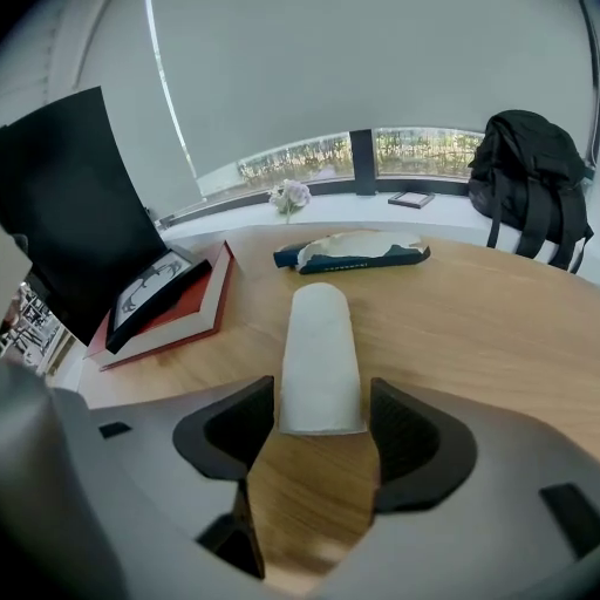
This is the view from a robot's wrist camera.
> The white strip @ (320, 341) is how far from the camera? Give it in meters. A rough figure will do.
0.10
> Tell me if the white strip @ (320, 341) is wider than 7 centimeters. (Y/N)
N
